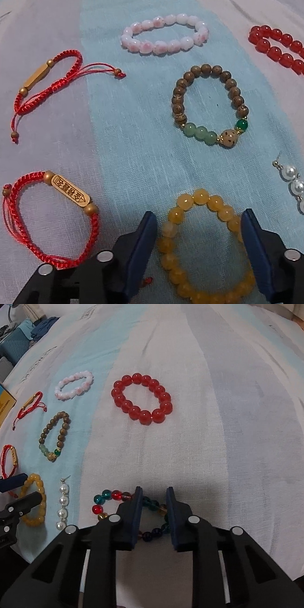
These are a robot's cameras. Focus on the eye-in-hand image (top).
1. Say how far the spot at pixel (145, 157) is from the spot at pixel (60, 36). Report lengths in cm. No need to be exact.
19 centimeters
2. So which is further, the spot at pixel (114, 204) or the spot at pixel (60, 36)?
the spot at pixel (60, 36)
3. How far back from the lens is the spot at pixel (280, 181) (cm)? No need to be exact.
12 centimeters
